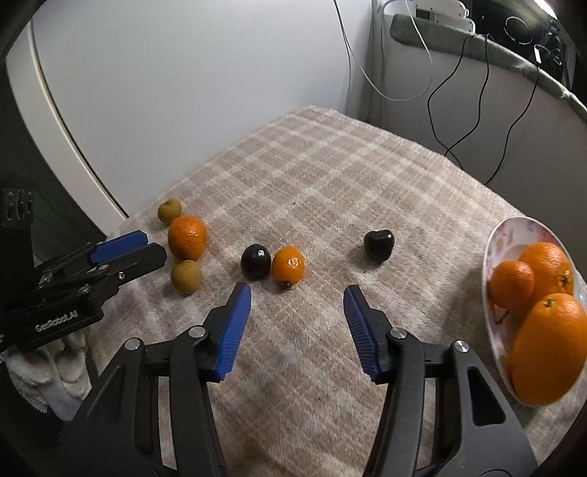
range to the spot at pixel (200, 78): 22.6 centimeters
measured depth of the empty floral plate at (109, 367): no empty floral plate visible
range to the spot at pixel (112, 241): 15.1 centimeters
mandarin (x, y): (288, 264)
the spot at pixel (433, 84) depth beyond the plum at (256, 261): 18.5 centimeters
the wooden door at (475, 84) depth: wooden door not visible
